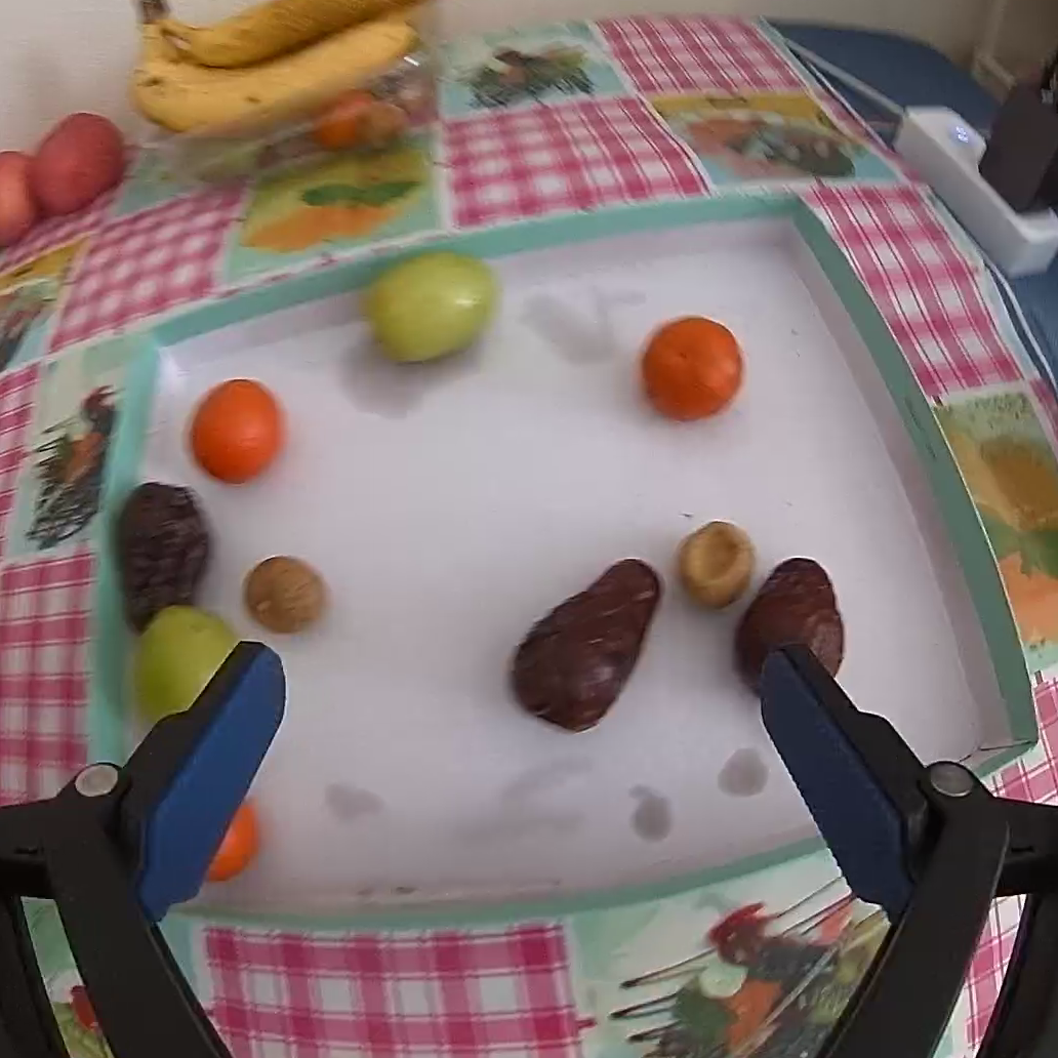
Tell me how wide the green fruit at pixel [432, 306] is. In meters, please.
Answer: 0.049 m
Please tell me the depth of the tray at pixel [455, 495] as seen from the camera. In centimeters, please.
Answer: 21.5 cm
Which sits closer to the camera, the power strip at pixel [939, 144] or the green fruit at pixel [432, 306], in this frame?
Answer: The green fruit
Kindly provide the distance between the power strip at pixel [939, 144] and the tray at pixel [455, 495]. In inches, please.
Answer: 12.8 in
